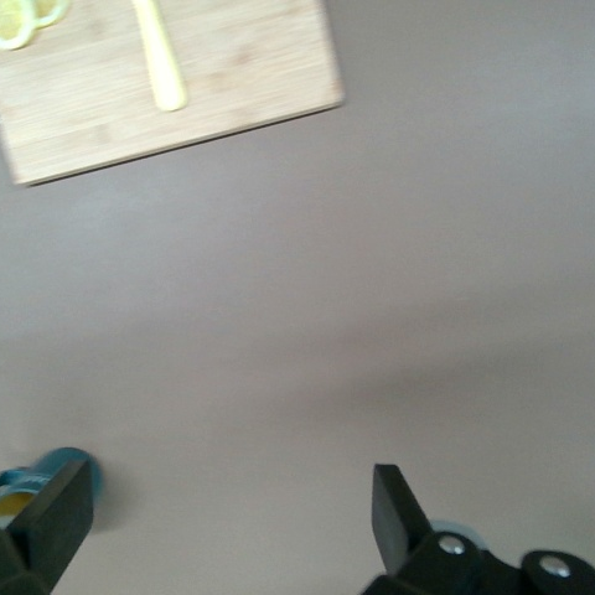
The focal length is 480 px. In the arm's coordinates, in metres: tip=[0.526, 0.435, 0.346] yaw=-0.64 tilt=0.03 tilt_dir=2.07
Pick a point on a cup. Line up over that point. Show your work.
Cup: pixel (24, 485)
Going straight down, the gripper lands at: (265, 322)
Error right in the picture ≈ -0.235 m
Error up in the picture ≈ -0.149 m
Picture right, in the arm's axes = (cos(yaw), sin(yaw)) = (cos(-0.64), sin(-0.64)) = (0.802, -0.597)
Picture up, in the arm's axes = (-sin(yaw), cos(yaw)) = (0.597, 0.802)
Move = error right × picture right + error up × picture up = -0.235 × (0.802, -0.597) + (-0.149) × (0.597, 0.802) = (-0.277, 0.021) m
New position = tip + move = (0.526, 0.435) + (-0.277, 0.021) = (0.249, 0.456) m
Distance to move = √((-0.277)² + 0.021²) = 0.278 m
Lined up to begin with (within 0.02 m)? 0.278 ≥ 0.02, so no
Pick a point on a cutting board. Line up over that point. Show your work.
Cutting board: pixel (105, 109)
Going straight down, the gripper lands at: (265, 322)
Error right in the picture ≈ -0.154 m
Error up in the picture ≈ 0.216 m
Picture right, in the arm's axes = (cos(yaw), sin(yaw)) = (cos(-0.64), sin(-0.64)) = (0.802, -0.597)
Picture up, in the arm's axes = (-sin(yaw), cos(yaw)) = (0.597, 0.802)
Move = error right × picture right + error up × picture up = -0.154 × (0.802, -0.597) + 0.216 × (0.597, 0.802) = (0.005, 0.265) m
New position = tip + move = (0.526, 0.435) + (0.005, 0.265) = (0.531, 0.700) m
Distance to move = √(0.005² + 0.265²) = 0.265 m
Lined up to begin with (within 0.02 m)? 0.265 ≥ 0.02, so no
